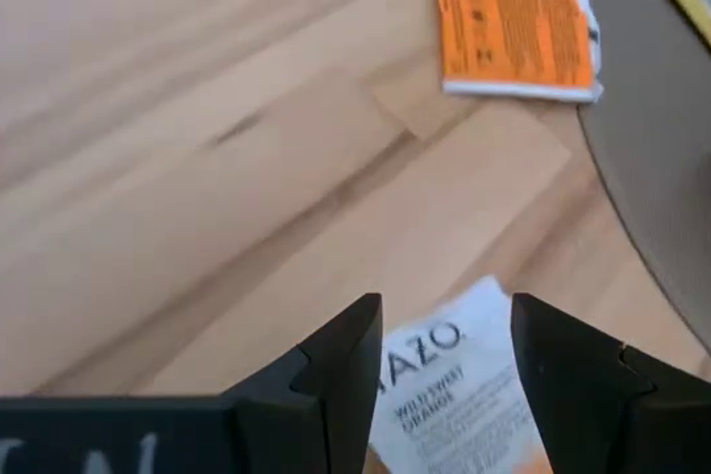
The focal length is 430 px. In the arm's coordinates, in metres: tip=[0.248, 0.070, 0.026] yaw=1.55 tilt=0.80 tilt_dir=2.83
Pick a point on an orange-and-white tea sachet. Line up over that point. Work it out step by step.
Orange-and-white tea sachet: at (461, 403)
Spot straight below the gripper: (414, 337)
Error right in the image ≈ 0.016 m
Error up in the image ≈ -0.020 m
Image right, in the arm's axes = (cos(yaw), sin(yaw)) = (cos(1.55), sin(1.55)) = (0.021, 1.000)
Image up, in the arm's axes = (-sin(yaw), cos(yaw)) = (-1.000, 0.021)
Move = error right * image right + error up * image up = 0.016 * (0.021, 1.000) + (-0.020) * (-1.000, 0.021) = (0.020, 0.016) m
New position = tip + move = (0.248, 0.070) + (0.020, 0.016) = (0.268, 0.086) m
Length of the move = sqrt(0.020^2 + 0.016^2) = 0.026 m
Lined up already (within 0.02 m)? 0.026 >= 0.02, so no
